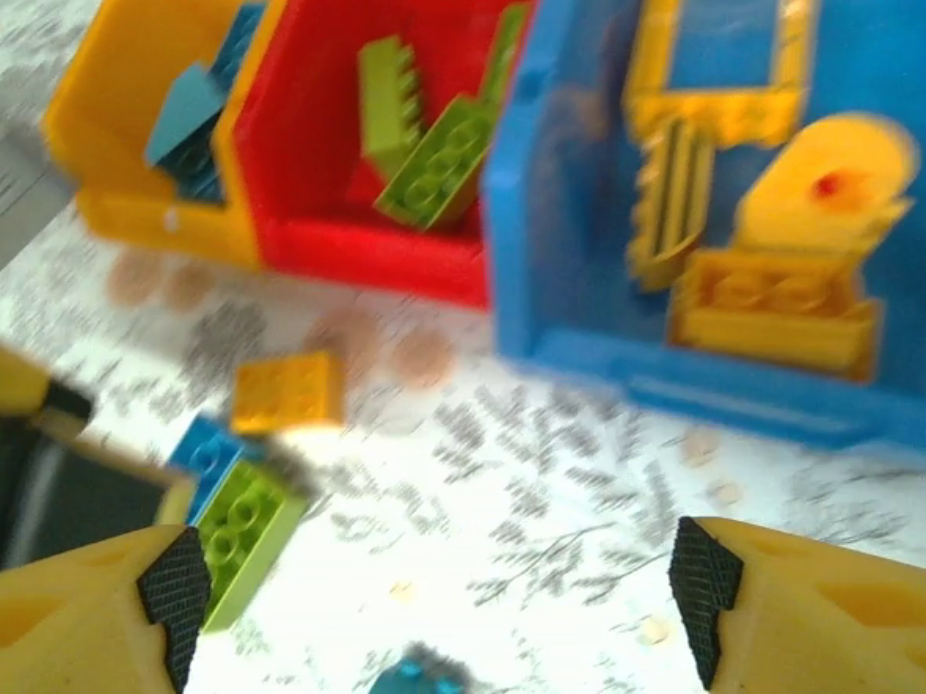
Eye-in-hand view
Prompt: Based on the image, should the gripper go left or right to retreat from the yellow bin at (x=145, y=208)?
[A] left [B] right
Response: [B]

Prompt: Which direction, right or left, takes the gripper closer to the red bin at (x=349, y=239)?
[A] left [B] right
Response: [A]

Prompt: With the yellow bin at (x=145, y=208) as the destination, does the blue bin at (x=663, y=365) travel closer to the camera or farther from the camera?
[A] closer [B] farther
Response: [B]

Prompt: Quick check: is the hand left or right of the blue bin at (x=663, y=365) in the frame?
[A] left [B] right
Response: [A]

